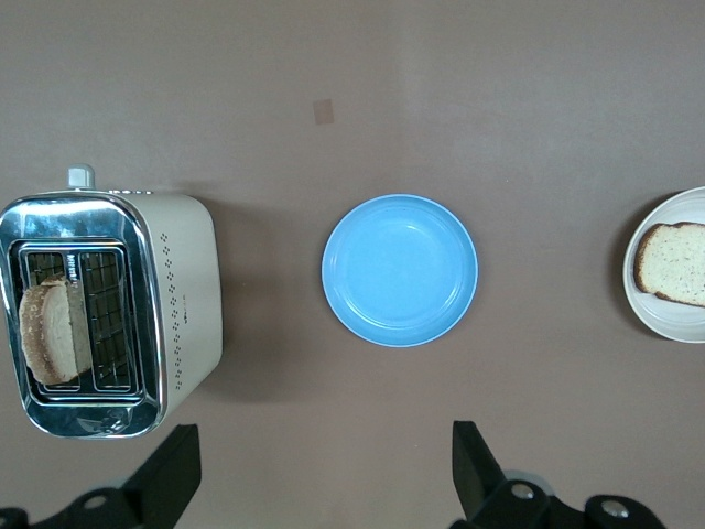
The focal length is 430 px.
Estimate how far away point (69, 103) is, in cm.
55.7
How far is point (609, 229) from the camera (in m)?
0.548
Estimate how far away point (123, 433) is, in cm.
43.2
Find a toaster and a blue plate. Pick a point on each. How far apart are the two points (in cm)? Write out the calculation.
Toaster: pixel (138, 254), depth ≈ 39.8 cm
Blue plate: pixel (400, 258), depth ≈ 55.9 cm
Difference in the image plane ≈ 26.2 cm
Depth difference = 55.9 - 39.8 = 16.1 cm
Straight-line distance = √(difference in the image plane² + depth difference²) = √(26.2² + 16.1²) = 30.8 cm
